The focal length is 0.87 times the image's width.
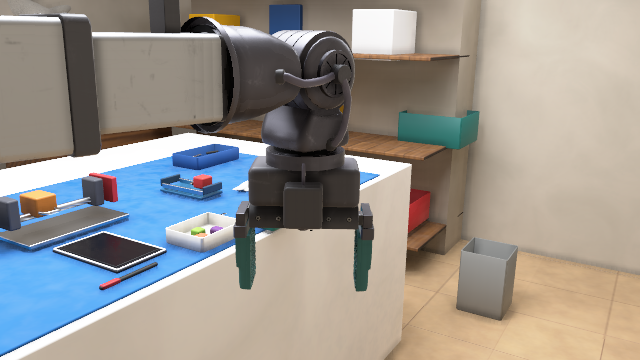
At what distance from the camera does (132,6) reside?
397.4 cm

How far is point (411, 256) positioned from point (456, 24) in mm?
1238

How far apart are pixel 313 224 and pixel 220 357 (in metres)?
0.858

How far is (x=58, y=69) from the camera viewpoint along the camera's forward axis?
30.4 cm

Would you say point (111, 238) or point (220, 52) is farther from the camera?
point (111, 238)

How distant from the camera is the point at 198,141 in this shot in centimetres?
238.5

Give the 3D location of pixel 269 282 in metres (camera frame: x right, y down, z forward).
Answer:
(-0.121, 0.245, 1.342)

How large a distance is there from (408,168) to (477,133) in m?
1.185

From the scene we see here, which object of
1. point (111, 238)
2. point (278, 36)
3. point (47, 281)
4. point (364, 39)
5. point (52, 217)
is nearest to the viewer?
point (278, 36)

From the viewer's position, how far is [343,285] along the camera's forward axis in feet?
5.565

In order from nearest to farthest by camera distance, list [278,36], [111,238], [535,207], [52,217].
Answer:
[278,36], [111,238], [52,217], [535,207]

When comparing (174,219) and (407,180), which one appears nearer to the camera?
(174,219)

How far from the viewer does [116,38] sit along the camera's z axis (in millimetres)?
332

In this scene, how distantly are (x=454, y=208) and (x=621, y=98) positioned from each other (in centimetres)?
99.3

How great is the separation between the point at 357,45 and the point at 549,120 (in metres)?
1.094

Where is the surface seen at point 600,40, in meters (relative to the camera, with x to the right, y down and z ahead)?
(1.374, -0.683, 2.748)

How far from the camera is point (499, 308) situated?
2379mm

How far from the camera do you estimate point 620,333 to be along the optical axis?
2310 mm

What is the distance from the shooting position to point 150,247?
1175 mm

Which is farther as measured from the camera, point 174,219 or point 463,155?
point 463,155

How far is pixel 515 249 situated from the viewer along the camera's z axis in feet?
7.997

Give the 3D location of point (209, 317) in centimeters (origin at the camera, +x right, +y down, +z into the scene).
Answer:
(-22.9, 28.6, 116.5)

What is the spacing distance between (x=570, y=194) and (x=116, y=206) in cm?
238.7
